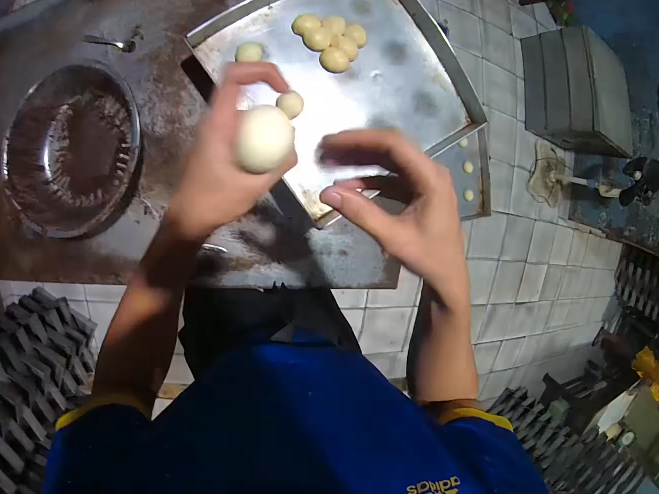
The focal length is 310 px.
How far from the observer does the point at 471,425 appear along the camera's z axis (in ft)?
0.88

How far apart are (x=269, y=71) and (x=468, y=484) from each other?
1.164 ft

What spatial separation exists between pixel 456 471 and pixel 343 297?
4.563ft

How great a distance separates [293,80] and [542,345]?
9.047ft

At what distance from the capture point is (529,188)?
1724 millimetres

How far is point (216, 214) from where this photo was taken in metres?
0.24

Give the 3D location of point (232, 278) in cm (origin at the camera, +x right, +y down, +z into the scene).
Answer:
(-21.0, 6.8, 65.6)

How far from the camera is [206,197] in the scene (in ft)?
0.74

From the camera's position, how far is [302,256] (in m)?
0.69

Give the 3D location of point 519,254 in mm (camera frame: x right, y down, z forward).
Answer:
(1279, 26, 1817)

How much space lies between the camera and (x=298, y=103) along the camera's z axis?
543mm

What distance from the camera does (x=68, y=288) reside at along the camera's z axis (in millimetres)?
1205

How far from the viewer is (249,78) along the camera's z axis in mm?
187

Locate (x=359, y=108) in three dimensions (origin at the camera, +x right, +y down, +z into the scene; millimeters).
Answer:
(67, -281, 590)

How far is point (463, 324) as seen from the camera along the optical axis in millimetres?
292

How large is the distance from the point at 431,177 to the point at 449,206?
2.7 centimetres
